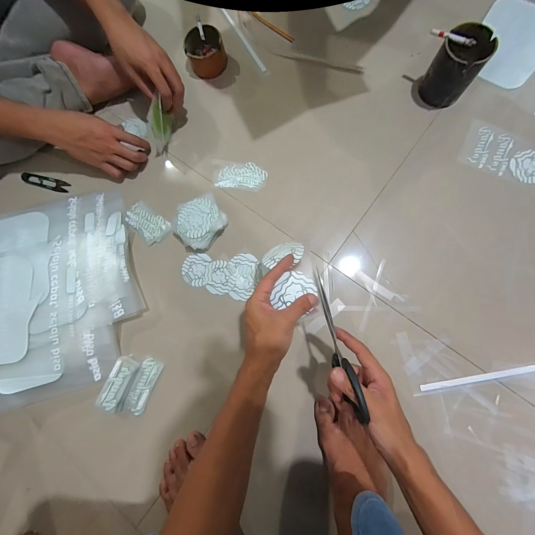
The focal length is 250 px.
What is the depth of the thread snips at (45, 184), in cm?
57.5
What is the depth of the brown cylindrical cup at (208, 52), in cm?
55.7
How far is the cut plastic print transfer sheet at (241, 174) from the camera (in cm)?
53.6
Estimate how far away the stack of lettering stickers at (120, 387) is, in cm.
48.3
